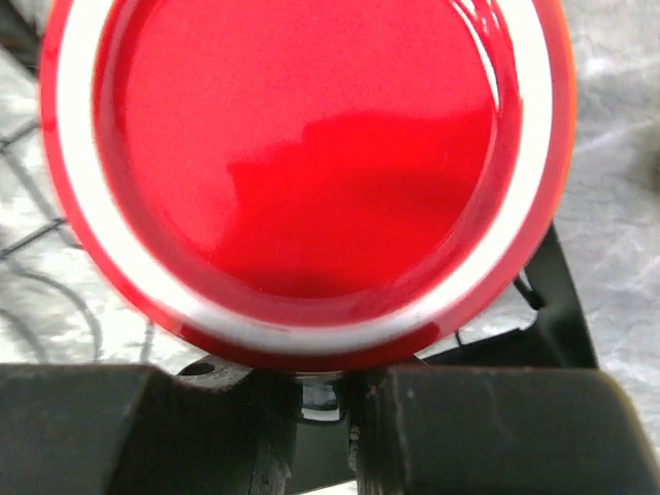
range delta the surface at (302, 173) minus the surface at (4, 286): -133 mm
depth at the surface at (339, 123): 75 mm
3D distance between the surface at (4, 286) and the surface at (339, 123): 224 mm
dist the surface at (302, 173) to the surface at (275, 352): 33 mm
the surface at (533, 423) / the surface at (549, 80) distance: 61 mm
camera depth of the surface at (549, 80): 69 mm
